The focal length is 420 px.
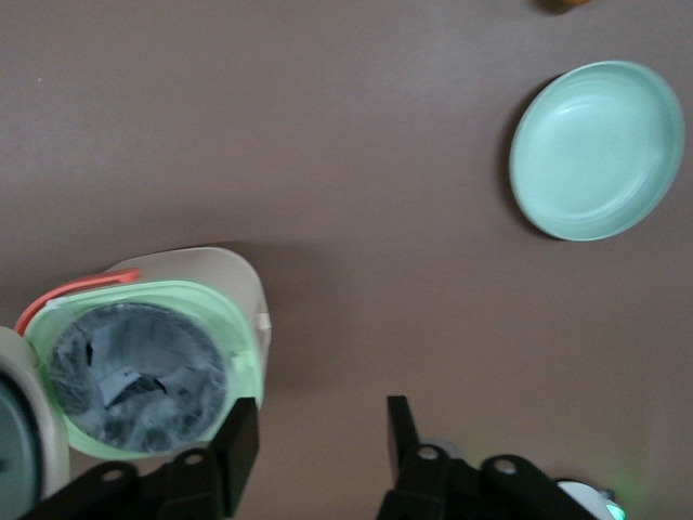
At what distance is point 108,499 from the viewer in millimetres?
93

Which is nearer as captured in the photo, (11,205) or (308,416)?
(11,205)

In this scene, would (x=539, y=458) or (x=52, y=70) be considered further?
(x=539, y=458)

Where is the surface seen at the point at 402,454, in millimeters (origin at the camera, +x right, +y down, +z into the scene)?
(14, 52, 111)

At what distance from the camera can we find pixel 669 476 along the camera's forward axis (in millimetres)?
647

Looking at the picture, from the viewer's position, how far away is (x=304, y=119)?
1.506ft

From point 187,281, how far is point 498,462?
29.3 centimetres

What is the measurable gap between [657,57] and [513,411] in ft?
1.557

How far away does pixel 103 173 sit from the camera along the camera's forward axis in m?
0.458

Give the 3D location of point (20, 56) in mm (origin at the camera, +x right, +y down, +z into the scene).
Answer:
(-337, -207, 421)

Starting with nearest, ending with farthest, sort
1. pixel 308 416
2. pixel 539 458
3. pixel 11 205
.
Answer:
pixel 11 205 → pixel 308 416 → pixel 539 458

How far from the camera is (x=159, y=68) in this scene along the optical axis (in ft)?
1.423

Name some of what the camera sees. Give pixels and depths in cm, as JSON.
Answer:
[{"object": "dark inner pot", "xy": [139, 374], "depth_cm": 33.4}]

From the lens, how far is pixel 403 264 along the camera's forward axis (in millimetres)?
515

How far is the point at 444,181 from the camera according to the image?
49.0cm

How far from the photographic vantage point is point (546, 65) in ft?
1.515

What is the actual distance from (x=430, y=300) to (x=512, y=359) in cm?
14.9

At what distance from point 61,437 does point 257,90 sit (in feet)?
1.207
